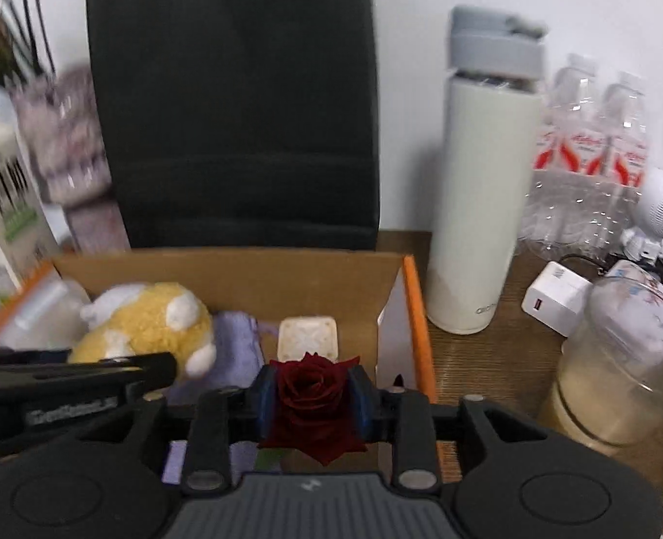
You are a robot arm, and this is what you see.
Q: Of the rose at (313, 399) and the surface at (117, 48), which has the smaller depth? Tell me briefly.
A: Going with the rose at (313, 399).
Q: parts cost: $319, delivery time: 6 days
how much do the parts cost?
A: the parts cost $319.
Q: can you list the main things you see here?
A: cardboard box, yellow and white plush toy, rose, white flask, water bottles, white charger, glass jar, black bag
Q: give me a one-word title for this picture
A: rose
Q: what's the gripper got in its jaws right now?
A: a dark red rose
